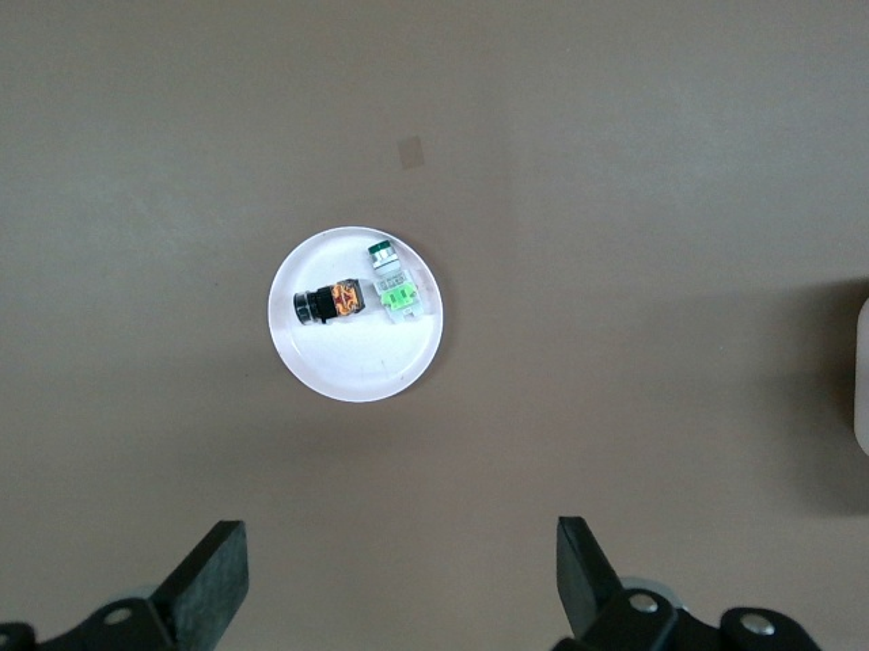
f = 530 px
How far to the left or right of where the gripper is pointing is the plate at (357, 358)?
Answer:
Just about 7.8 cm to the left.
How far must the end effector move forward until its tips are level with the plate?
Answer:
Close to 40.8 cm.
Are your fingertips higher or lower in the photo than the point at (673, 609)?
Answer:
In the photo, the fingertips appear higher than the point at (673, 609).
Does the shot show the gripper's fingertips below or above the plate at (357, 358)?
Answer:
In the shot, the gripper's fingertips are below the plate at (357, 358).
